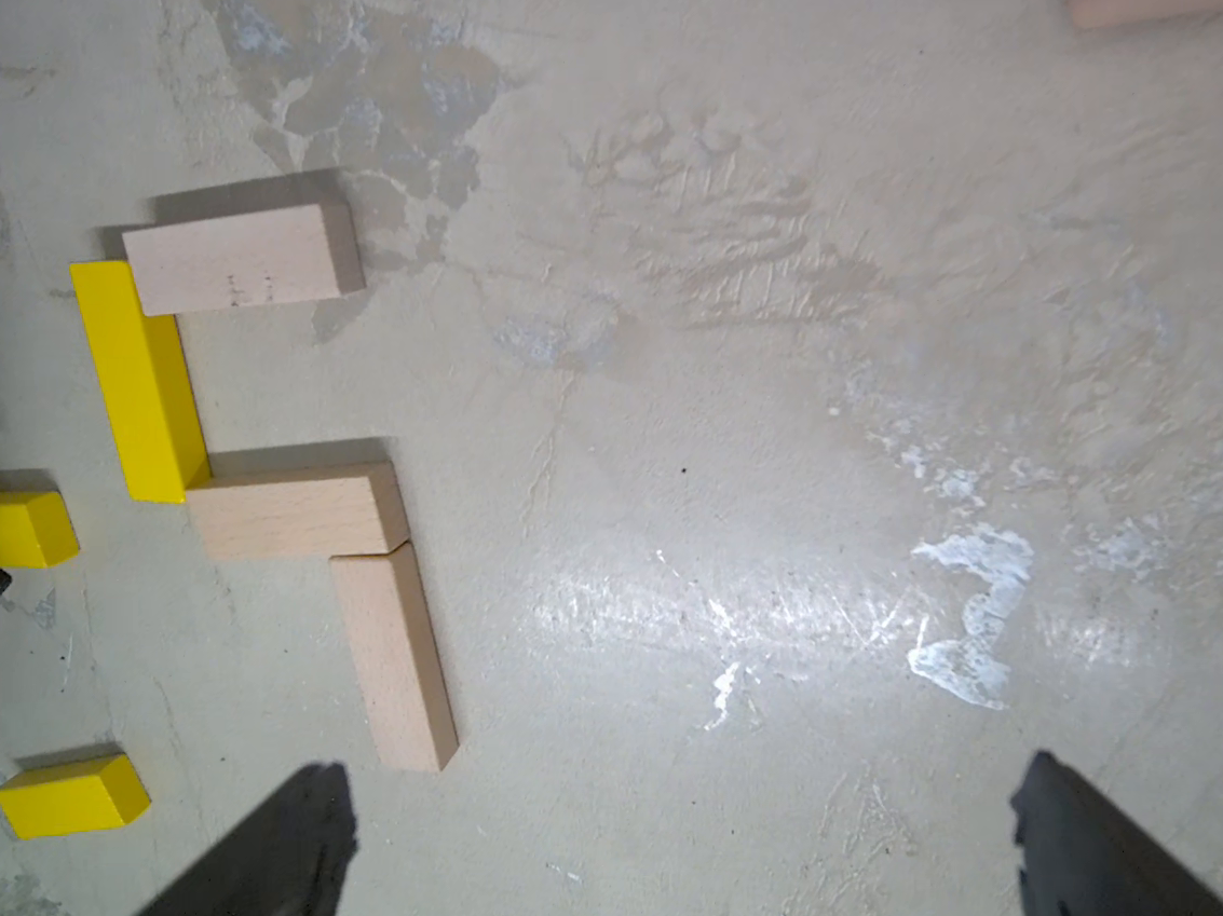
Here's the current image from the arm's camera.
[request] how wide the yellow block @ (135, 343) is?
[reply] roughly 1.2 inches
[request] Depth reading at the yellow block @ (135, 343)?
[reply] roughly 10.8 inches
